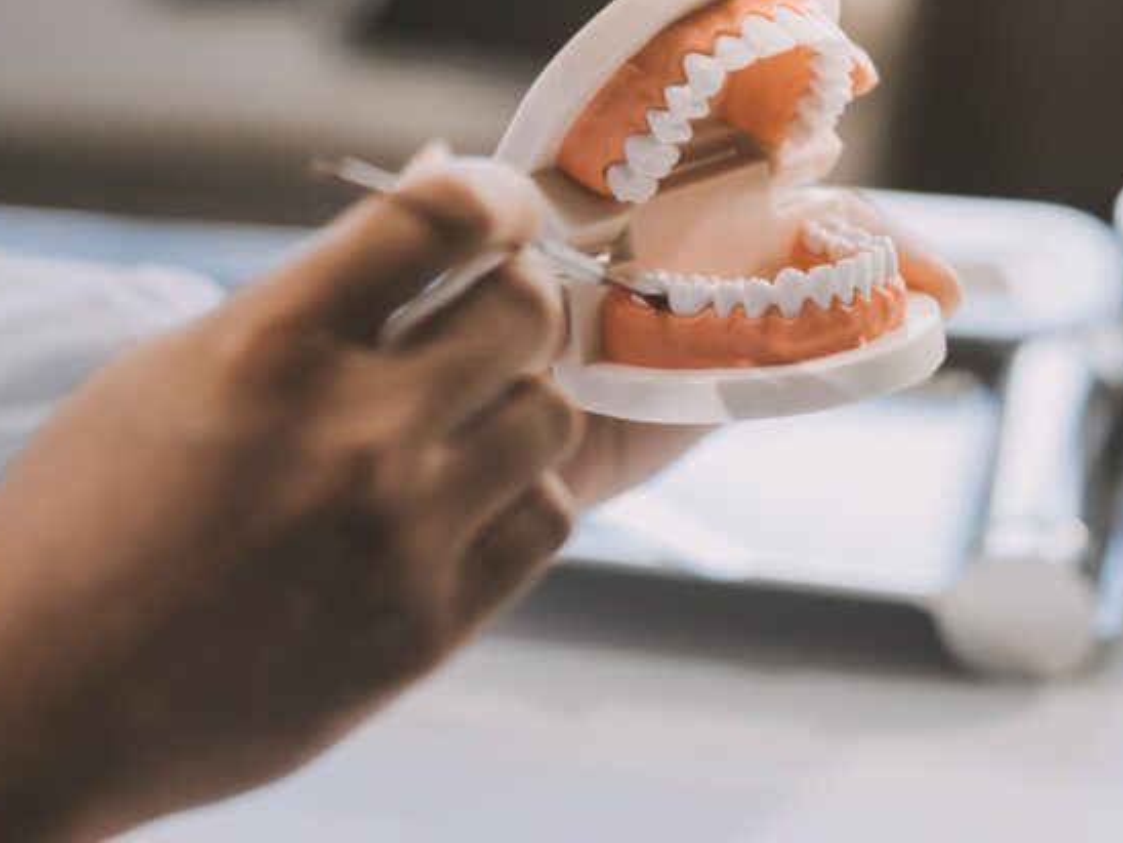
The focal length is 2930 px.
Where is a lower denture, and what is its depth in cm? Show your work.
Position in the image: (751, 331)
Edges: (603, 343), (904, 310)
Apparent size = sqrt((904 - 603)**2 + (343 - 310)**2) = 303 px
Actual size ~ 6.0 cm
Distance from the camera = focal length * actual size / apparent size = 2930 * 6.0 / 303 = 58.0 cm
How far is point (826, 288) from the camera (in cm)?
58.1
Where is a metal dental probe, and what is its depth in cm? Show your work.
Position in the image: (480, 265)
Edges: (312, 167), (664, 306)
Apparent size = sqrt((664 - 312)**2 + (306 - 167)**2) = 378 px
Actual size ~ 6.6 cm
Distance from the camera = focal length * actual size / apparent size = 2930 * 6.6 / 378 = 51.2 cm
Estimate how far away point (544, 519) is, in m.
0.520
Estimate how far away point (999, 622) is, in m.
0.707
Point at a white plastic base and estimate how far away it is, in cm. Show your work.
Position in the image: (763, 380)
Edges: (578, 405), (943, 355)
Apparent size = sqrt((943 - 578)**2 + (405 - 355)**2) = 368 px
Actual size ~ 7.3 cm
Distance from the camera = focal length * actual size / apparent size = 2930 * 7.3 / 368 = 58.1 cm
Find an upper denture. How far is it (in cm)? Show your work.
Position in the image: (718, 81)
Edges: (558, 158), (841, 31)
Apparent size = sqrt((841 - 558)**2 + (158 - 31)**2) = 310 px
Actual size ~ 6.0 cm
Distance from the camera = focal length * actual size / apparent size = 2930 * 6.0 / 310 = 56.7 cm
